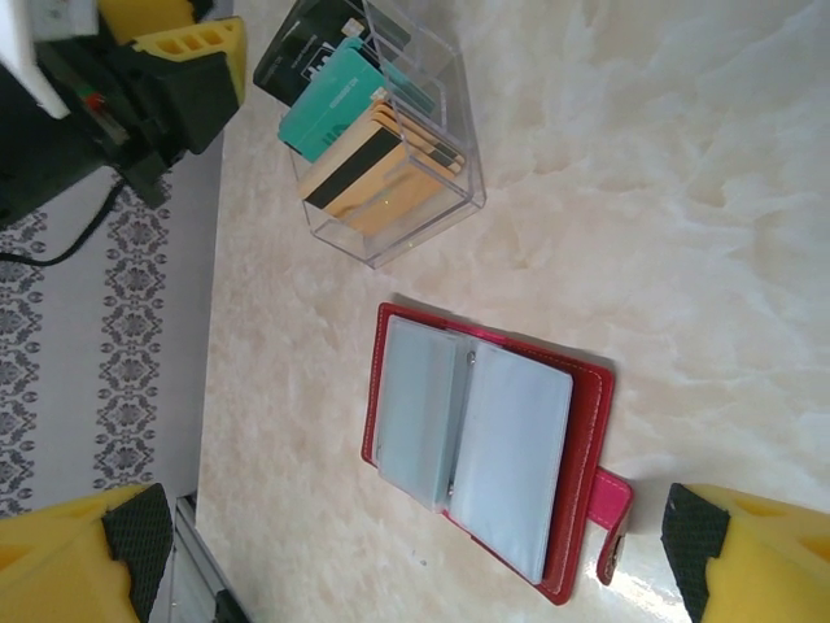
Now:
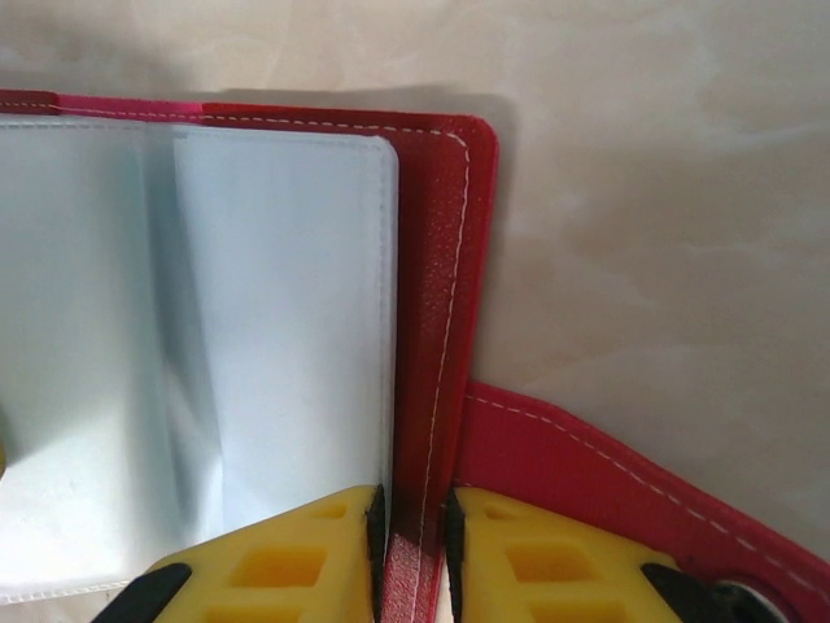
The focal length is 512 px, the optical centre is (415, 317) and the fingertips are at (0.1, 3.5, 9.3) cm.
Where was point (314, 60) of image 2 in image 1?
[540, 324]
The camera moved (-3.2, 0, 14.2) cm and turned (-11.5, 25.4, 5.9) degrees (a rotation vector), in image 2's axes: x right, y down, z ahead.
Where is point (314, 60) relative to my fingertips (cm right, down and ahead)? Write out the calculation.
Match in image 1: (540, 324)
Lens distortion: small
With the camera's turn undone = (540, 324) rotated by (11.5, -25.4, -5.9) degrees = (303, 218)
Shift in y = 218 - 60 = 158 px
Pixels from centre = 218 - 317 = -99 px
Depth = (focal length · move down - pixels from centre · move ahead) / shift = (512 · 0 - (-99) · 14.2) / 158 = (0 - (-1405.8)) / 158 = 1405.8 / 158 = 8.9 cm
Right of the camera = (x - centre x) · depth / focal length = (314 - 415) · 8.9 / 512 = -1.8 cm
Down from the camera = (y - centre y) · depth / focal length = (60 - 317) · 8.9 / 512 = -4.5 cm
Offset = (right, down, depth) - fingertips = (-1.8, -4.5, 8.9) - (0.1, 3.5, 9.3) = (-1.9, -8.0, -0.4) cm
Between the fingers? no
